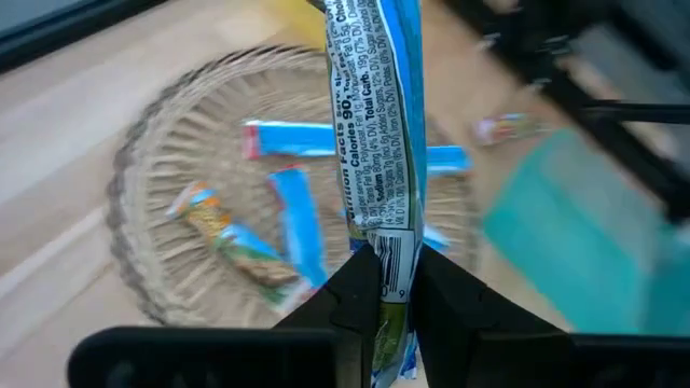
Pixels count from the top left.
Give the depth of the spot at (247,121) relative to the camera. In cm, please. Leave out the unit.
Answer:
36.7
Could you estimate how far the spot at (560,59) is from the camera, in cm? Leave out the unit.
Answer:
58.2
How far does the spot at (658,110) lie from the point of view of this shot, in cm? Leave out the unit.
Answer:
51.2
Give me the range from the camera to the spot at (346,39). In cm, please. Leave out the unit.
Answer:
8.6
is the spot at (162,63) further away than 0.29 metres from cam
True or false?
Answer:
true
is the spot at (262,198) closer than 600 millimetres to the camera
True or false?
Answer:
true
